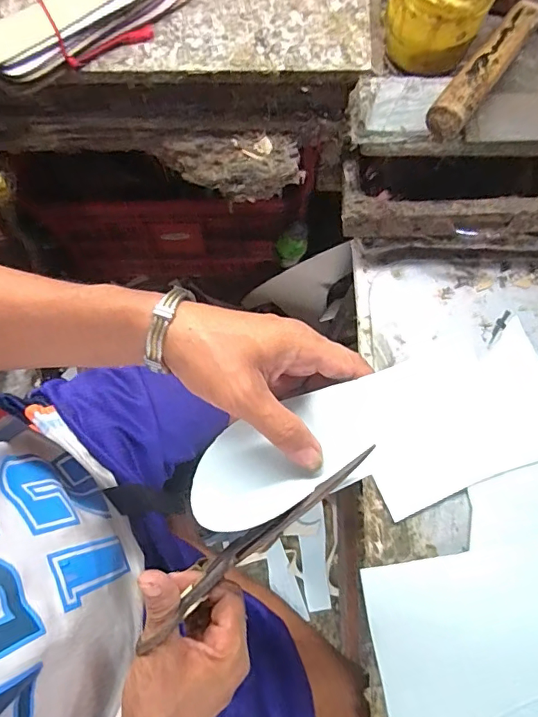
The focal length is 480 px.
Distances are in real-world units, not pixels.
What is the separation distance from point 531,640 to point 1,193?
0.849 m

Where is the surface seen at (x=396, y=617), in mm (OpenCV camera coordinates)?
(146, 297, 536)

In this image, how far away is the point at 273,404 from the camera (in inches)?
11.76

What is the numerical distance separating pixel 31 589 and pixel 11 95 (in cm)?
50.3

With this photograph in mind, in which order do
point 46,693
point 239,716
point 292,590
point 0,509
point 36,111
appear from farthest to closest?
point 292,590
point 36,111
point 239,716
point 0,509
point 46,693

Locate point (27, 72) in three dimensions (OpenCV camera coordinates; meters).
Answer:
(-0.235, -0.277, 0.475)

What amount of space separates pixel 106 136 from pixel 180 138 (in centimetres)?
9.2

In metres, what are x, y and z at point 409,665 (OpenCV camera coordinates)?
(0.158, 0.347, 0.523)

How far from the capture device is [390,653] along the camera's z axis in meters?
0.525

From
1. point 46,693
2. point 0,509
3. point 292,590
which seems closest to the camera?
point 46,693

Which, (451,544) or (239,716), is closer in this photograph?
(239,716)

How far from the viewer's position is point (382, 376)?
61.0cm

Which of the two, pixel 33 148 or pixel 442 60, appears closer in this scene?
pixel 442 60

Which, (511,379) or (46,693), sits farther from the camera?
(511,379)

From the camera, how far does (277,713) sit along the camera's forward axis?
0.498m

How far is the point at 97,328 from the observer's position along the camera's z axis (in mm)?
319

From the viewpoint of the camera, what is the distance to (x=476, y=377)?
0.605 meters

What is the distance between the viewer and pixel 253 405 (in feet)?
0.965

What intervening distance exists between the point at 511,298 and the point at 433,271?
10.7cm

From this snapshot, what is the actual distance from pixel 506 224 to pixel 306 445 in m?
0.425

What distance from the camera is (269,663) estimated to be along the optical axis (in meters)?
0.545

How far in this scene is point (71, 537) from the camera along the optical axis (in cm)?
36.0

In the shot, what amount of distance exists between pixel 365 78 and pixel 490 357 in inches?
13.89
